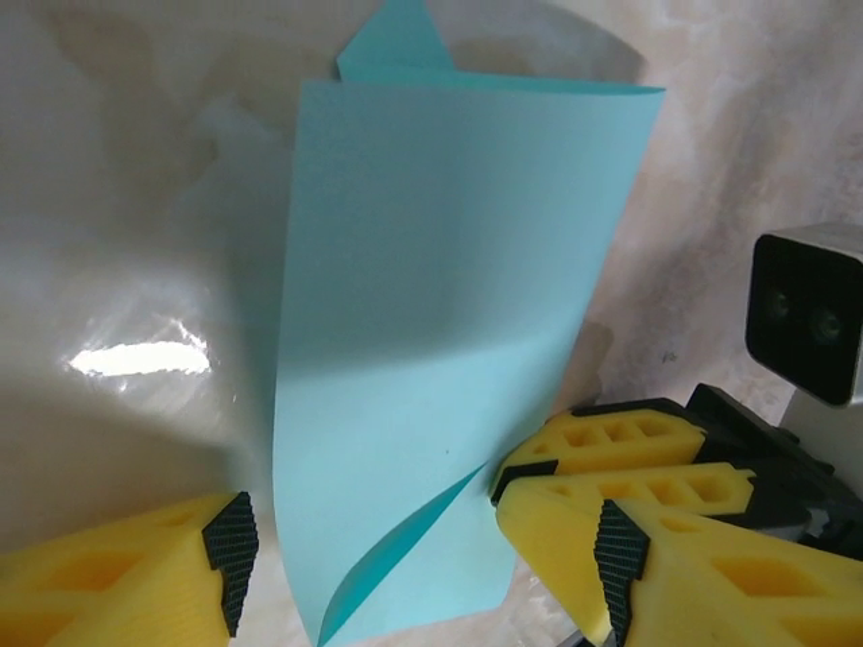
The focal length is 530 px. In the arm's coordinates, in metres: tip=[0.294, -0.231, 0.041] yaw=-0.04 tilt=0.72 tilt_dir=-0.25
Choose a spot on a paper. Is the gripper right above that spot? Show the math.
Paper: at (432, 337)
Going straight down, the gripper lands at: (349, 443)
Error right in the image: about 0.020 m
Error up in the image: about 0.020 m
Image right, in the arm's axes = (cos(yaw), sin(yaw)) = (cos(-0.04), sin(-0.04)) = (0.999, -0.040)
Image up, in the arm's axes = (-sin(yaw), cos(yaw)) = (0.040, 0.999)
Move = error right * image right + error up * image up = 0.020 * (0.999, -0.040) + 0.020 * (0.040, 0.999) = (0.021, 0.019) m
Goal = tip + move = (0.294, -0.231) + (0.021, 0.019) = (0.315, -0.212) m
Length of the move = sqrt(0.021^2 + 0.019^2) = 0.028 m
Lined up (within 0.02 m)? 0.028 >= 0.02, so no
